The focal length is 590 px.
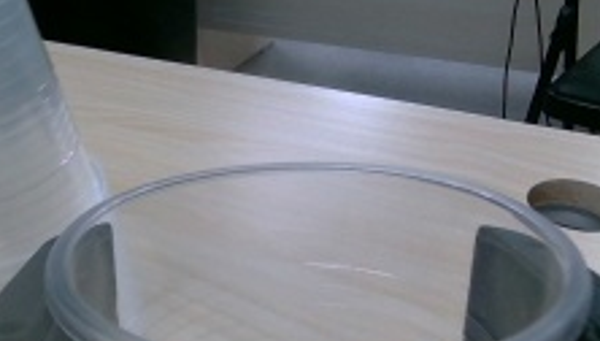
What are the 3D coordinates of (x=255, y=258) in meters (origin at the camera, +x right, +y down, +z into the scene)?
(-0.011, 0.022, 0.142)

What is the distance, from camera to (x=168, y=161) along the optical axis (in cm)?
38.8

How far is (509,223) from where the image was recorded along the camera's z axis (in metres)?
0.103

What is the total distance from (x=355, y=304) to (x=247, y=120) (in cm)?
30.0

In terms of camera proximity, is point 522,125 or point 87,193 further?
point 522,125

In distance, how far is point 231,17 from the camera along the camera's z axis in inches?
69.49

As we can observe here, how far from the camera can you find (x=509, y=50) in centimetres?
143.7

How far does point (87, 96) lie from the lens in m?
0.481

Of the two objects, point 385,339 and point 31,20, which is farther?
point 31,20

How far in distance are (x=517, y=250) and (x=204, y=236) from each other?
67mm

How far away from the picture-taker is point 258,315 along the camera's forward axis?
0.471 feet

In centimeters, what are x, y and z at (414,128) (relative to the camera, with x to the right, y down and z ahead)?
(7.6, -2.7, 41.3)

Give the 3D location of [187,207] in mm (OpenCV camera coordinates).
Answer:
(-25, 8, 127)

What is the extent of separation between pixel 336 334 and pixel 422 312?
0.080ft

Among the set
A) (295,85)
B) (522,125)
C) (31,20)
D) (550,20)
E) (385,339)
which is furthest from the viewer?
(550,20)

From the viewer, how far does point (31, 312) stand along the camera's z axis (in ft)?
0.243

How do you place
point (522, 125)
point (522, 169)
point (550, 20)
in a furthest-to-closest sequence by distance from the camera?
1. point (550, 20)
2. point (522, 125)
3. point (522, 169)

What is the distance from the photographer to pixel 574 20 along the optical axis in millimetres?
1027

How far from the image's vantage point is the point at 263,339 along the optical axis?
143 mm

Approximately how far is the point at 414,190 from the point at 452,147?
0.901 feet

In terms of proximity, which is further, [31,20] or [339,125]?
[339,125]

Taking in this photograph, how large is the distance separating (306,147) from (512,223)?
297mm

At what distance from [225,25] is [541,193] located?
154.2 centimetres
